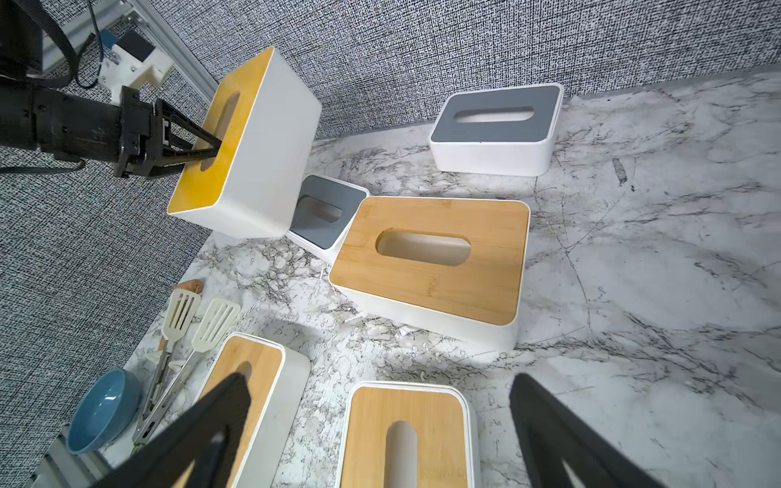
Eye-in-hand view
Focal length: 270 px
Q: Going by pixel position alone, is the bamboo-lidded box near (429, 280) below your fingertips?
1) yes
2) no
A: 2) no
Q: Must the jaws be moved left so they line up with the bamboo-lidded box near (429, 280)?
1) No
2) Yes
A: 1) No
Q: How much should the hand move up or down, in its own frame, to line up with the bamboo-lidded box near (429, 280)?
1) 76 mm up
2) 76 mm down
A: 2) 76 mm down
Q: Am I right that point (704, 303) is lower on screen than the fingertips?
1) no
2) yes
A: 1) no
